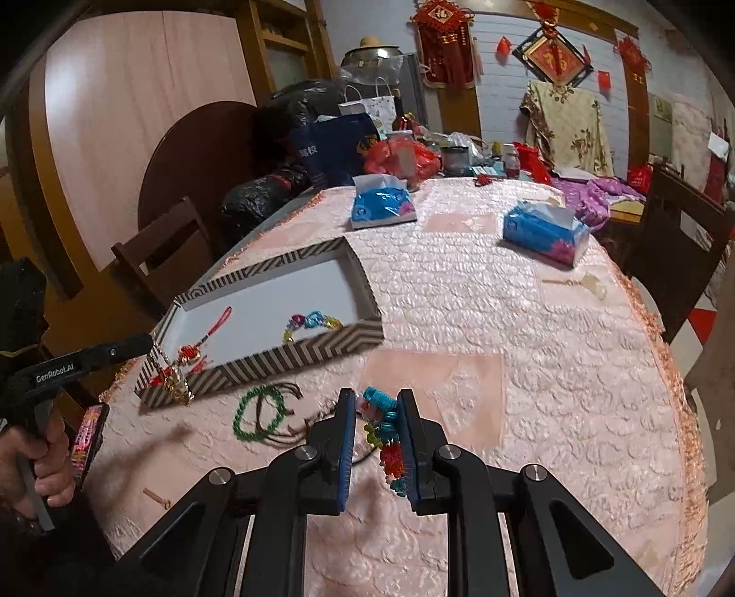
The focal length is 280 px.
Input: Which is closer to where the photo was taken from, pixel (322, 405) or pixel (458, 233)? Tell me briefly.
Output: Pretty sure it's pixel (322, 405).
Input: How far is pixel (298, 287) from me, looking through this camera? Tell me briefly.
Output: Its depth is about 42.5 centimetres.
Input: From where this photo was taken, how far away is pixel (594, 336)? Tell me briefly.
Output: I'd say 24.4 centimetres.
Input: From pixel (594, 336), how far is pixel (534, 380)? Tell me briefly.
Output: It's about 10.8 centimetres.
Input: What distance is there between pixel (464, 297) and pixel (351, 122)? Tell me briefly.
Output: About 76.4 centimetres.
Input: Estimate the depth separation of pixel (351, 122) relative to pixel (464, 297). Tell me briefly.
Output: by 40.4 centimetres
